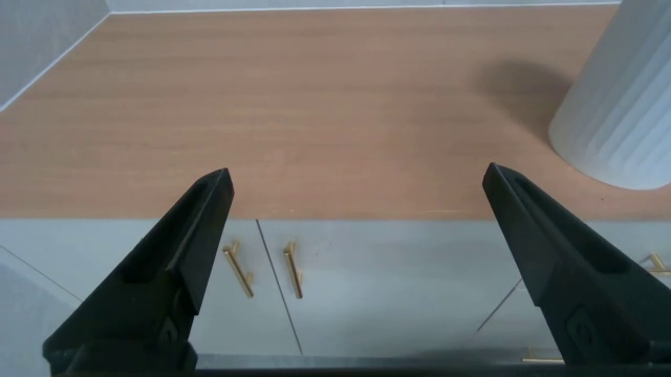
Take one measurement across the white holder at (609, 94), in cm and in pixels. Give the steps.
True span ≈ 18.9 cm
Opposite edges: (609, 23), (609, 183)
Apparent span = 183 - 23 = 160 px
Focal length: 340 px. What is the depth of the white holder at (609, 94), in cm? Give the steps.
Depth = focal length · true span / apparent span = 340 · 18.9 / 160 = 40.2 cm
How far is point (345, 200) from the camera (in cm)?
41.8
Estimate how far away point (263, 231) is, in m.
0.446
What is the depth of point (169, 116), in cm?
52.1
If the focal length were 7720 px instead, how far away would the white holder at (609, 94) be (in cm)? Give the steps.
Depth = focal length · true span / apparent span = 7720 · 18.9 / 160 = 911.9 cm
